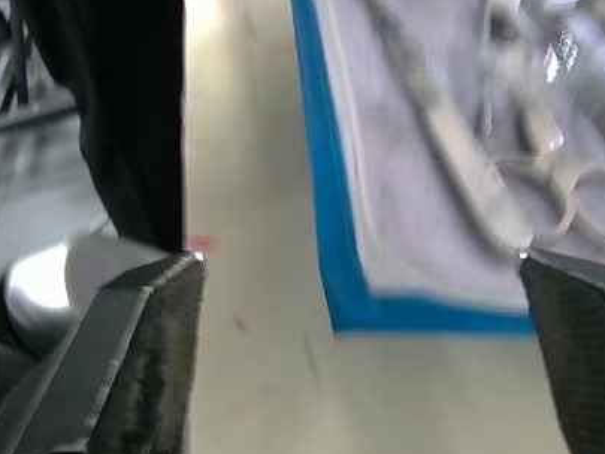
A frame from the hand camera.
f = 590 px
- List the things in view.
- Metal tools, a blue-bordered pale surface, a light tabletop, dark gripper fingers, a black shape and a shiny rounded part.
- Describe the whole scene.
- A pale tabletop fills the middle of a blurry close-up, with a blue-edged, light-coloured mat or tray holding metal tools at the upper right. Dark gripper fingers show at the lower left and right edges. On the left are a black shape and a shiny, rounded silvery part.
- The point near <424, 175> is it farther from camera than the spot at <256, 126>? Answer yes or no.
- No.
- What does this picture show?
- It shows a gripper's blurry view of metal tools, one with ring-shaped handles, lying on a pale surface with a blue border.
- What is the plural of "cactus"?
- The plural of "cactus" is "cacti" or "cactuses".
